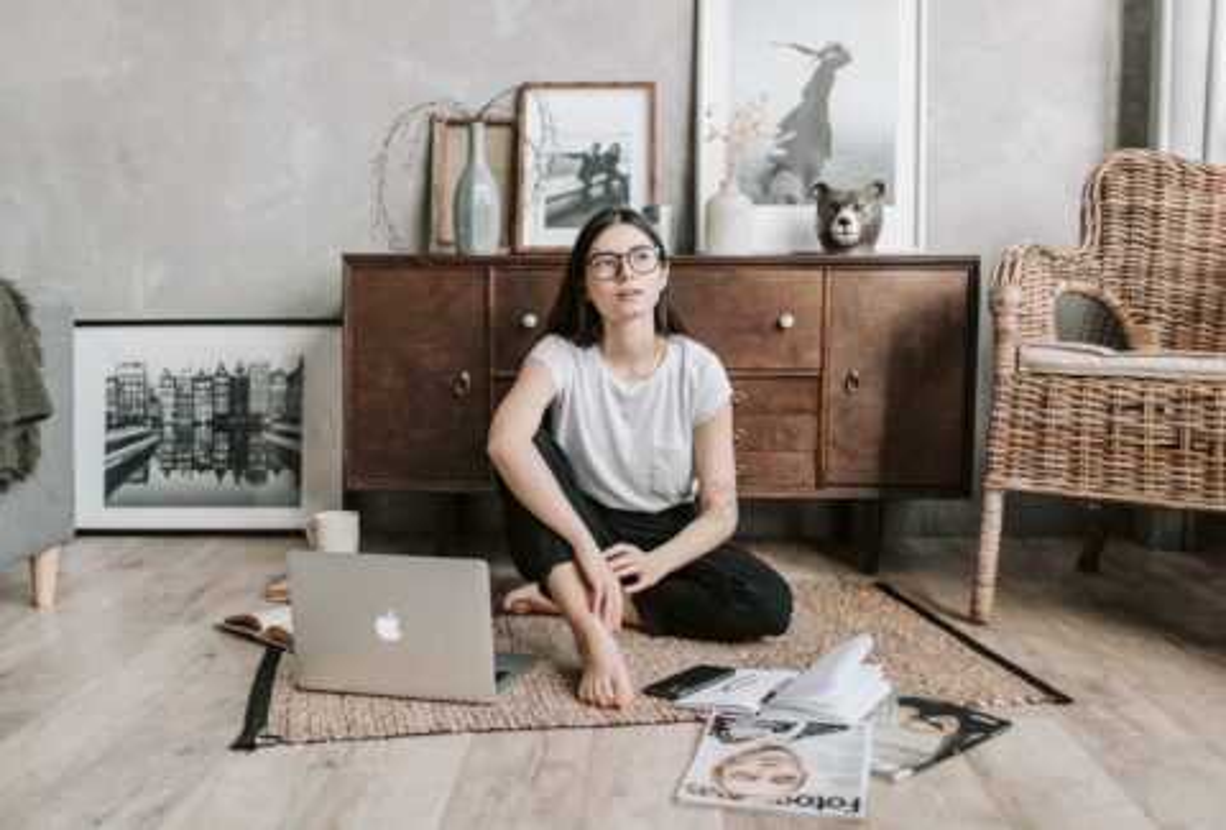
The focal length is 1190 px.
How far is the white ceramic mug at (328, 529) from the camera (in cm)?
247.5
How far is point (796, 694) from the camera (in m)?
1.67
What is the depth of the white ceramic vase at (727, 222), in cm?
284.4
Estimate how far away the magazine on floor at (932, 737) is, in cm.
161.3
